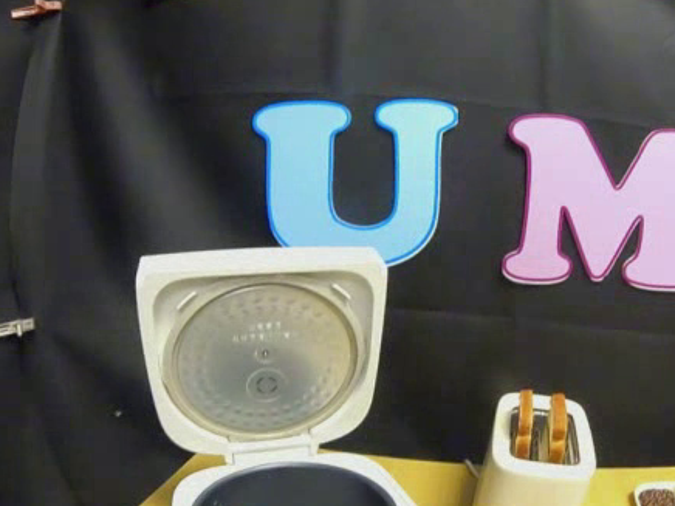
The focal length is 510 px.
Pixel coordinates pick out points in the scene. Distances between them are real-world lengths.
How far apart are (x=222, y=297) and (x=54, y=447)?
30.89 inches

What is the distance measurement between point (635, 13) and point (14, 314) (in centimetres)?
131.2

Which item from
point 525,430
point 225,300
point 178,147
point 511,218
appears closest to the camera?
point 225,300

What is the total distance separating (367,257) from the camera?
0.46 metres

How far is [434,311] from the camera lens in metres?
0.79

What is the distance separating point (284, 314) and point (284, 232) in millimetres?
382

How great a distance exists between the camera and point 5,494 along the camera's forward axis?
0.71 m

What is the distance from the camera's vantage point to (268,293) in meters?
0.45

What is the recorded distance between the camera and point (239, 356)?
1.550ft

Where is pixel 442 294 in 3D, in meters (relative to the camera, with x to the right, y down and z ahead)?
(0.168, 0.075, 0.782)

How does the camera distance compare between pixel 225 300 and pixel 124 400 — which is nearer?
pixel 225 300

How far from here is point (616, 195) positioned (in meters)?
0.71

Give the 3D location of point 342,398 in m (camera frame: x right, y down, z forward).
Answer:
(0.005, 0.184, 0.530)

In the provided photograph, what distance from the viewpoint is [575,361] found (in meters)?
0.74

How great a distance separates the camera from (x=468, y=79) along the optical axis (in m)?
0.75

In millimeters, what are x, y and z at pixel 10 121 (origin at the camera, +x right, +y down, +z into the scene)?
(-661, -320, 813)

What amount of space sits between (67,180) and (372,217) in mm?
604

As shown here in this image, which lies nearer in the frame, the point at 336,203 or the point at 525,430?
the point at 525,430

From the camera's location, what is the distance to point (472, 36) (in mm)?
739

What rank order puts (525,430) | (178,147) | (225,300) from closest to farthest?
1. (225,300)
2. (525,430)
3. (178,147)

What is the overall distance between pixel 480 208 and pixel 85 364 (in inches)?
32.20

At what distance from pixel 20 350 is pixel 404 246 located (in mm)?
781
